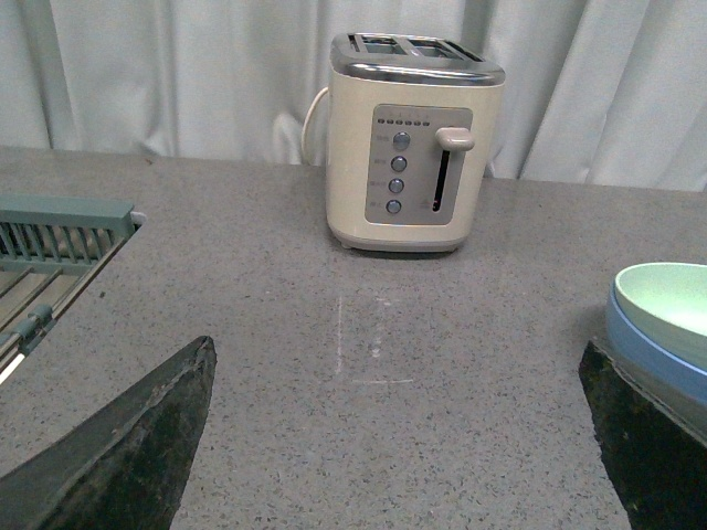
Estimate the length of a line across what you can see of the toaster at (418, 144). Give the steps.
Actual size ≈ 15.0 cm
Edges: (329, 139), (489, 148)
Size in the image = √((489 − 329)² + (148 − 139)²) = 160 px
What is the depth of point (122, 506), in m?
0.07
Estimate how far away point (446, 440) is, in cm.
28.6
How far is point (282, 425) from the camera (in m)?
0.29
